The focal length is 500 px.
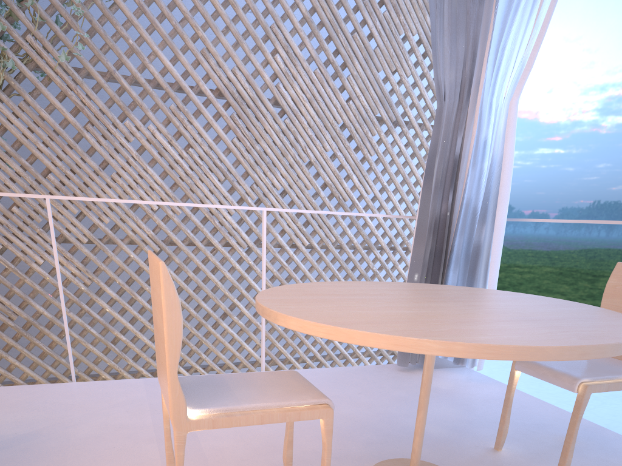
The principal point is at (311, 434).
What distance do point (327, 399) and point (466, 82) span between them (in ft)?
4.04

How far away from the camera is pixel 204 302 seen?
121 inches

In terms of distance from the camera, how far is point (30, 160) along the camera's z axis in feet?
8.13

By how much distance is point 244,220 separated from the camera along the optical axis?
3.01m

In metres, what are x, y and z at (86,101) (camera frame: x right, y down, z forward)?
(-1.10, -1.63, 2.44)

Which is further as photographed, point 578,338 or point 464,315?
point 464,315

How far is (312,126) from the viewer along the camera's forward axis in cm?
297

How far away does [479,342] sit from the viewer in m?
0.57

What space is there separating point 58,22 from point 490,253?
2410 millimetres

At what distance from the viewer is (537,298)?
962 mm

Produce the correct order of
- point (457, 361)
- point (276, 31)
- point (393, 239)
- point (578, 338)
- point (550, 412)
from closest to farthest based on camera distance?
point (578, 338) → point (550, 412) → point (457, 361) → point (276, 31) → point (393, 239)

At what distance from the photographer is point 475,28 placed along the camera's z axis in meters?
1.36

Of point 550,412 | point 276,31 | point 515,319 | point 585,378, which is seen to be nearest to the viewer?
point 515,319

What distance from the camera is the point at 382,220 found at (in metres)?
3.41

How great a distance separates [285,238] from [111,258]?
194 cm

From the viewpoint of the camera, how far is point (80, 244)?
266cm

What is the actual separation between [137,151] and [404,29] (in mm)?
1788

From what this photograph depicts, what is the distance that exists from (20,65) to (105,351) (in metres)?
1.38

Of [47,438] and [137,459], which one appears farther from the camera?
[47,438]

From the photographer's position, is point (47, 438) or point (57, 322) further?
point (57, 322)

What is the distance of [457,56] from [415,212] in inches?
86.7

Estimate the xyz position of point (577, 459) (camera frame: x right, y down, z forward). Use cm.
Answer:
(59, 6, 110)

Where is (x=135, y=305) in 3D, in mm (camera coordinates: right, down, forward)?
(-1448, -1057, 4115)
